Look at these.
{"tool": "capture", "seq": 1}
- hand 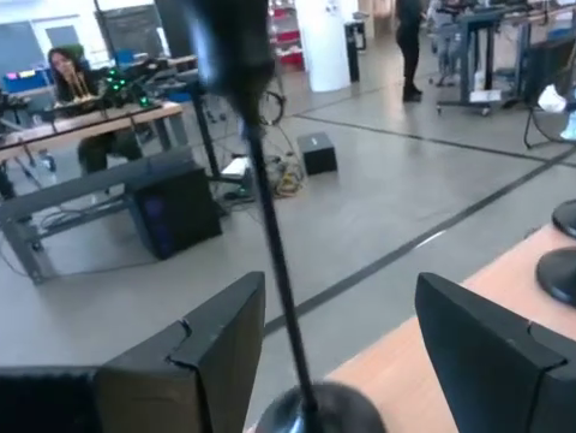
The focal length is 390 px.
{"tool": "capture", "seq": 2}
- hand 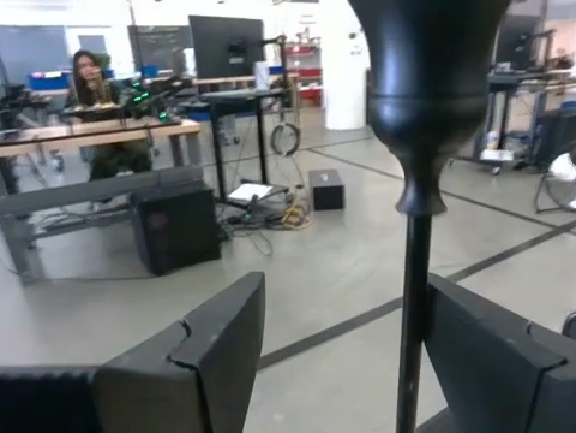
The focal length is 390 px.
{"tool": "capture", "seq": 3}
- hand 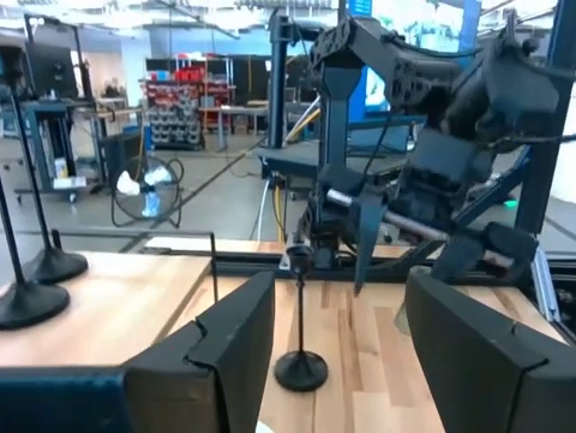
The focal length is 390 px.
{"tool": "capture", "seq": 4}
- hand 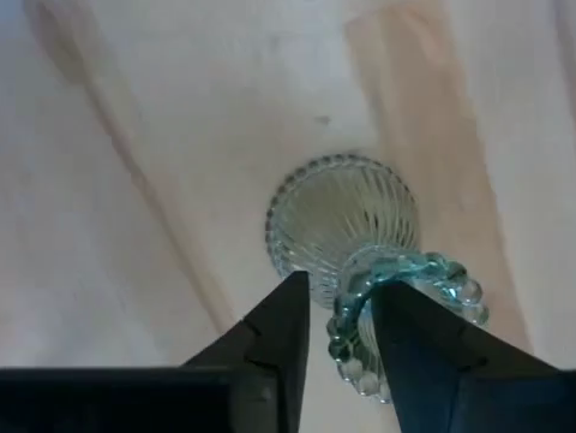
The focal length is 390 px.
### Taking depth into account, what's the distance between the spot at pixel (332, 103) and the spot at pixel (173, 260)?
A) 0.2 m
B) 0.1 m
B

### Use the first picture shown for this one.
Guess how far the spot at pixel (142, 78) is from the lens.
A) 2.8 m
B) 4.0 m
A

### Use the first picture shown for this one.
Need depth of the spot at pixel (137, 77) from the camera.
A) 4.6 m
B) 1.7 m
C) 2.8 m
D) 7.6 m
C

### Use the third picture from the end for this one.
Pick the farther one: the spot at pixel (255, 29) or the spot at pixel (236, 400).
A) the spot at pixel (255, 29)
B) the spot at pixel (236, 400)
A

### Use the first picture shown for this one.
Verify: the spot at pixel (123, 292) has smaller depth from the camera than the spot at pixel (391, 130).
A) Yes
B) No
A

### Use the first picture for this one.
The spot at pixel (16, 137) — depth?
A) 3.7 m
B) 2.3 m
B

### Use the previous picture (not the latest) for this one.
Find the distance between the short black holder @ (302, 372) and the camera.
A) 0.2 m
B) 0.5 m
B

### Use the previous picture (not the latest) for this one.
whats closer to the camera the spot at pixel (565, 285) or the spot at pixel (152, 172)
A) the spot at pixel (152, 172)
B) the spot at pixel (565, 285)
B

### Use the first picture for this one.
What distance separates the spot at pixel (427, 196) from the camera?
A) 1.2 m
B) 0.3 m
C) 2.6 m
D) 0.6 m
C

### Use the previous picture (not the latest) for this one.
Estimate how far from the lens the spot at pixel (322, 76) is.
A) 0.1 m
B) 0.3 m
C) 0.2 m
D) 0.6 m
D

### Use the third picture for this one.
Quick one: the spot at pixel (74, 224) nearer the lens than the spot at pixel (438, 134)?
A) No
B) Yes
A

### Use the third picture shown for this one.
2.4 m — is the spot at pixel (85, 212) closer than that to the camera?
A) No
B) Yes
A

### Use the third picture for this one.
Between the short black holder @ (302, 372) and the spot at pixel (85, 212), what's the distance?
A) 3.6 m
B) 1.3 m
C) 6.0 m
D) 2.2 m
A

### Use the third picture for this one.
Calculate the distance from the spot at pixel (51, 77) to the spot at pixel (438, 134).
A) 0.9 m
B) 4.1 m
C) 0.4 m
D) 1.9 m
B

